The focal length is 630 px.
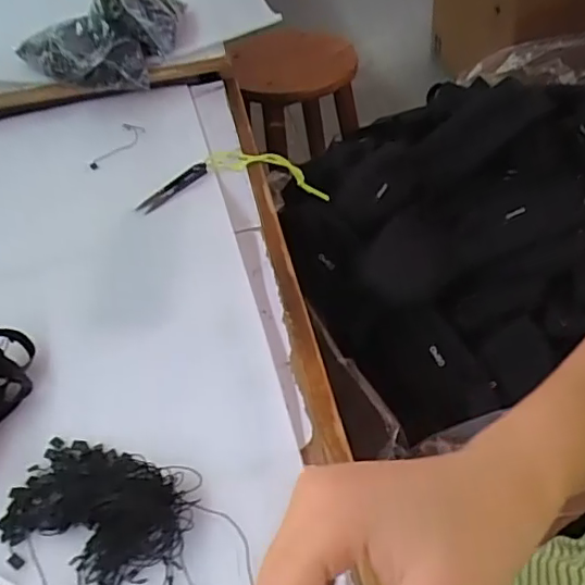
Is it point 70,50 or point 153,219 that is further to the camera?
point 70,50

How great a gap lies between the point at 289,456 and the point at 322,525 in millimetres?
255

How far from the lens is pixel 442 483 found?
0.213 meters

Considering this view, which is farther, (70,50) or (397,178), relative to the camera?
(397,178)

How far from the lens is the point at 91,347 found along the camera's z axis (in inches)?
20.72

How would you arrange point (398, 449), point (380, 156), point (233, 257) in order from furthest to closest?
point (380, 156)
point (398, 449)
point (233, 257)

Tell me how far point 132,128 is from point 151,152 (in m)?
0.039

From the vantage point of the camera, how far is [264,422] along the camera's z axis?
47.3 centimetres

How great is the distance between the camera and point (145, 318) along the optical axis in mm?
540

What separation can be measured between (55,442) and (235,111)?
513mm

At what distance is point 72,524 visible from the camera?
41.8cm

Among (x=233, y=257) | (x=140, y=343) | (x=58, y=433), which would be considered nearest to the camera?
(x=58, y=433)

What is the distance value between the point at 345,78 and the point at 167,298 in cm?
85.5

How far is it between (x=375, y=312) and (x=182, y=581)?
0.415 meters

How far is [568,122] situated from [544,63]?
5.60 inches

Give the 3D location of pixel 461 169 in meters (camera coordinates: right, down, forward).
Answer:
(0.231, -0.169, 0.855)

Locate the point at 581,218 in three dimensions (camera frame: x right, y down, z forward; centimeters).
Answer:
(38.5, -9.9, 83.1)

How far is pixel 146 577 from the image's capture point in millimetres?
391

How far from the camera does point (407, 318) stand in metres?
0.744

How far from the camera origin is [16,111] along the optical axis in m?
0.802

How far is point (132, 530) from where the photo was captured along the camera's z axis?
410mm

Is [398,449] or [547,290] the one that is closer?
[398,449]

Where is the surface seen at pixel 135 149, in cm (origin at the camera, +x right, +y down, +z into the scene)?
(-18.6, -16.9, 75.0)
